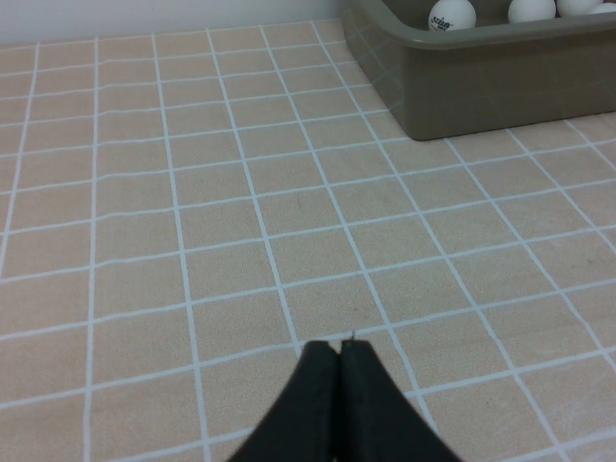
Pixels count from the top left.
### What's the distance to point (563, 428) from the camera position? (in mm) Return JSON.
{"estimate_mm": 247}

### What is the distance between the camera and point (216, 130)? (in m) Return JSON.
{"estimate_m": 0.418}

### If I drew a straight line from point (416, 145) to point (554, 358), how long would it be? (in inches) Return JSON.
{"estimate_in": 7.2}

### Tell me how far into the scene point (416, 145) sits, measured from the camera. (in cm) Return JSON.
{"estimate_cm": 40.5}

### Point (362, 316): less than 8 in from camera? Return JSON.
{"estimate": false}

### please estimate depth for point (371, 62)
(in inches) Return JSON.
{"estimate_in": 17.2}

